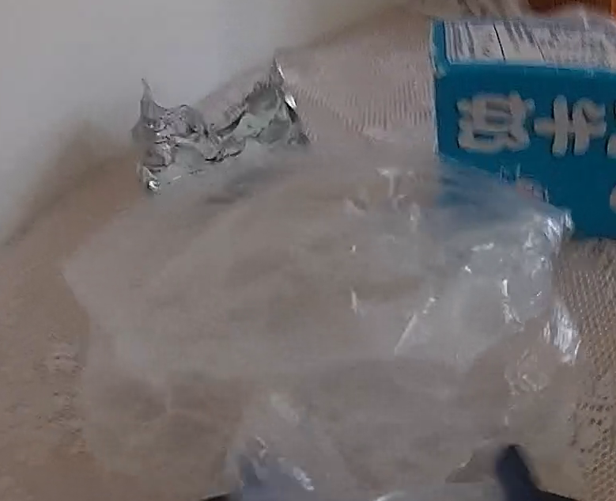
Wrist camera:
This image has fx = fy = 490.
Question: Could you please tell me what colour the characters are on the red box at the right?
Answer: The box at the right is actually blue, and its large characters are white.

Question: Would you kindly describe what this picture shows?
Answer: A clear, crinkled plastic bag lies on a beige textured cloth, with a piece of crumpled silvery foil and a blue box with white characters behind it.

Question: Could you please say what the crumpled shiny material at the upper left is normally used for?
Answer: Wrapping or covering things, often food.

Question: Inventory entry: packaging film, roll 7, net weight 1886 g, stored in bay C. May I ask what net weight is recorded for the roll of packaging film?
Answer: 1886 g

Question: Identify the one closer to the camera: the spot at x=134, y=432 or the blue milk carton near x=577, y=145.
Answer: The blue milk carton near x=577, y=145

